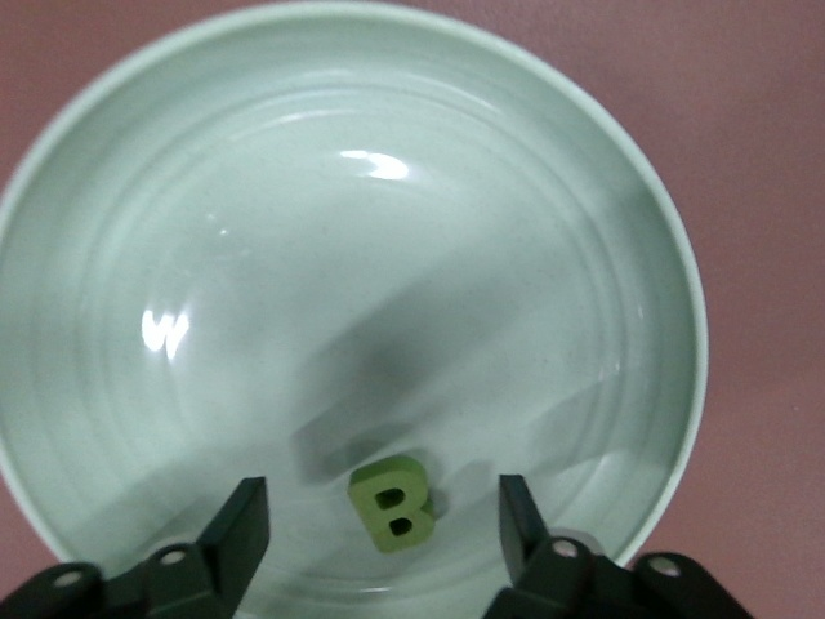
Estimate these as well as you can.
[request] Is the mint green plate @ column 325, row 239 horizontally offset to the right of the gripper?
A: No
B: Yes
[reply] A
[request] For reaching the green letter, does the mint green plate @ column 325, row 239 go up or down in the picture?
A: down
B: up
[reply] A
